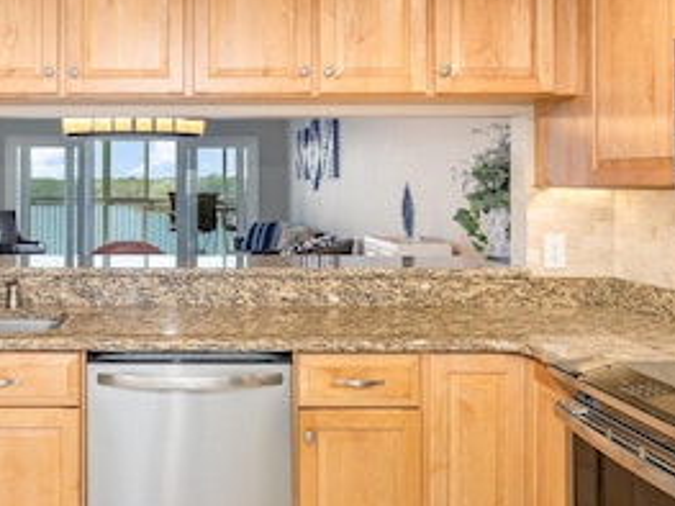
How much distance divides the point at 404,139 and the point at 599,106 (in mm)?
3504

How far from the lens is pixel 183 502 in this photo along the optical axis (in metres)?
2.34

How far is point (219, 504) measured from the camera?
2359 mm

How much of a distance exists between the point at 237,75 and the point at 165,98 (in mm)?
265

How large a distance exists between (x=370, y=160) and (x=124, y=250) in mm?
2330

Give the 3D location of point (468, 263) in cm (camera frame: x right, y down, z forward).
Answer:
(46, 3, 322)

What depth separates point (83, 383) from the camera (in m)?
2.27

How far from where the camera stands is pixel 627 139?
101 inches

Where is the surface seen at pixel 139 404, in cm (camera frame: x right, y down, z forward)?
(-56, 43, 229)

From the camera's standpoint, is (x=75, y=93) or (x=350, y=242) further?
(x=350, y=242)

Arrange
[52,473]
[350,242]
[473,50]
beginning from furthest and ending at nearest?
[350,242] → [473,50] → [52,473]

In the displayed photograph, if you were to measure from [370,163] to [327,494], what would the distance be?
4.49m

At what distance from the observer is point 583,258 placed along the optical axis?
310cm

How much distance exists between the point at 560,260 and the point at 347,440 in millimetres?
1115

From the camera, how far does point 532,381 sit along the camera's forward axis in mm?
2528

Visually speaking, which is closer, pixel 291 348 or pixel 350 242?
pixel 291 348

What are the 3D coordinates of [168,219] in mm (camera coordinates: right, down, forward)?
(-1716, -333, 8107)

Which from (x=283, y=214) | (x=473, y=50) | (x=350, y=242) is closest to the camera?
(x=473, y=50)

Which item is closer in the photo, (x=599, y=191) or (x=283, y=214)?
(x=599, y=191)

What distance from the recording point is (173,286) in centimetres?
284

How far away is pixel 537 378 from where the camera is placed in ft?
8.21

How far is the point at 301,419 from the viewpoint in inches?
94.8

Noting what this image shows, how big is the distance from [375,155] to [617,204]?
3.63m
